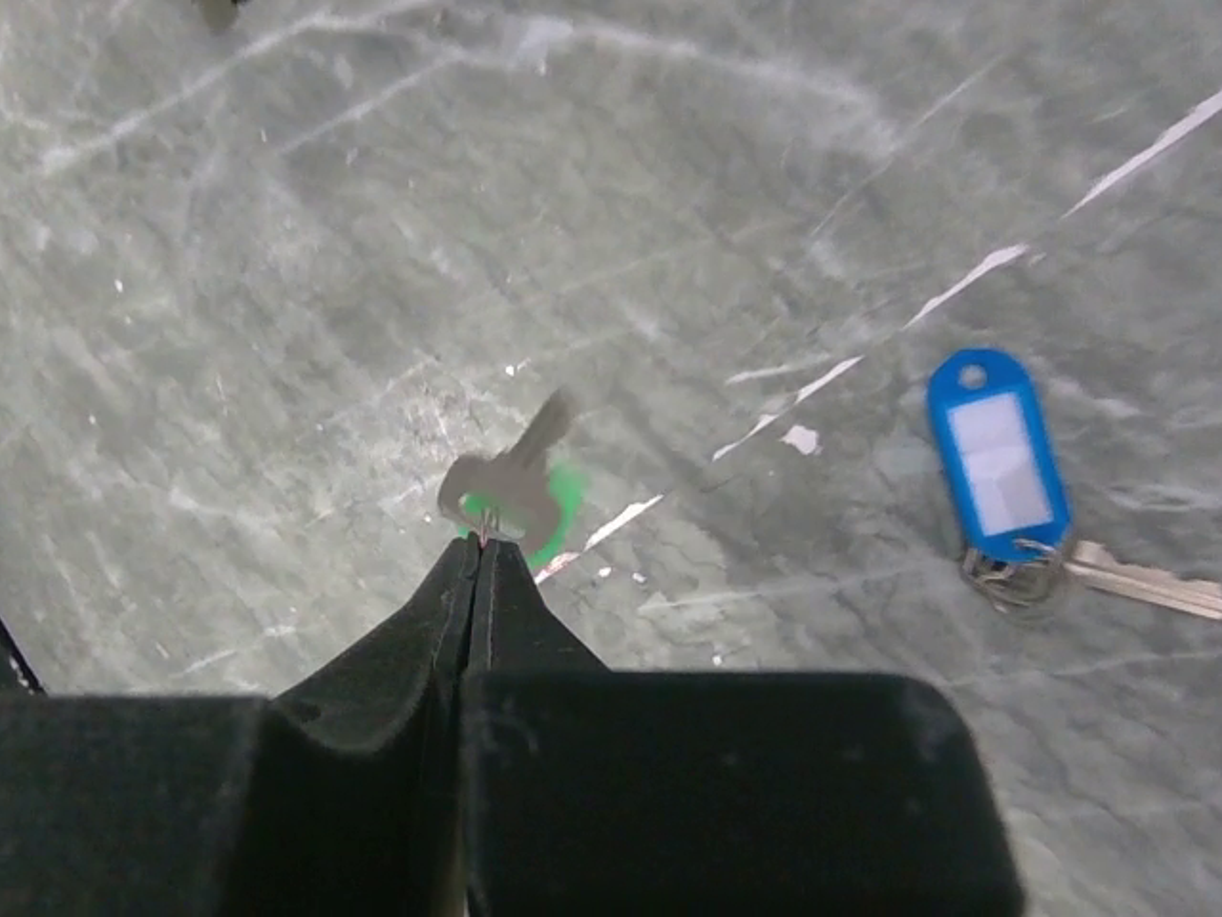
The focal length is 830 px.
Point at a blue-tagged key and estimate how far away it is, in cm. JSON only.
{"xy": [984, 409], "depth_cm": 18.4}
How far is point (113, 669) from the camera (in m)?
0.277
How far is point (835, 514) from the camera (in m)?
0.201
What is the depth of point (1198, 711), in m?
0.181
